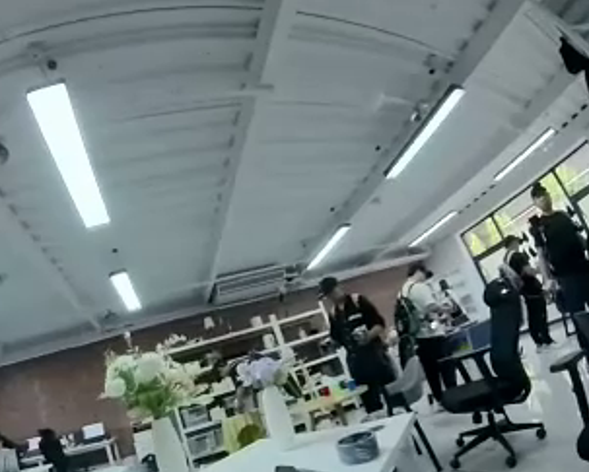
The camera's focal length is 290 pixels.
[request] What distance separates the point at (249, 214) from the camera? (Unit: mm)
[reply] Estimated at 3682 mm.
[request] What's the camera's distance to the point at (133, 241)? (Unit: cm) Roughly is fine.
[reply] Roughly 303 cm from the viewpoint.
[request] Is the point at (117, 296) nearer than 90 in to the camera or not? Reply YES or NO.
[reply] NO.
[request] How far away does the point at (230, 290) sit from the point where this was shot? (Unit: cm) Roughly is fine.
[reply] It's 447 cm away.
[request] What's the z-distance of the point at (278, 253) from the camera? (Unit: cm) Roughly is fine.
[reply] It's about 502 cm away.
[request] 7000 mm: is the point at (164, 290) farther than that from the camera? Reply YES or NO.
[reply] NO.
